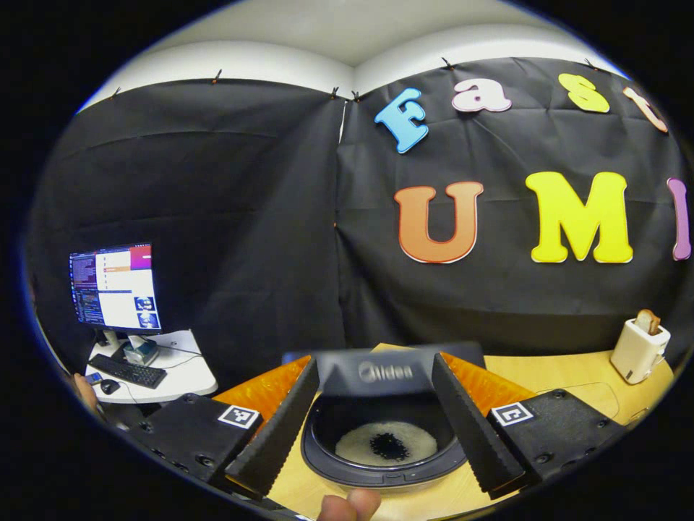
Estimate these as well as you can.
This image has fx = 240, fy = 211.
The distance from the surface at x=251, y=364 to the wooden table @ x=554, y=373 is 105.7 centimeters.
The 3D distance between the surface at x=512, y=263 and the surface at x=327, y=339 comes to 80.9 centimeters.
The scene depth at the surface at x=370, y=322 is 89.0 centimeters.
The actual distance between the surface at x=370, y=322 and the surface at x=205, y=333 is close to 65.5 centimeters.
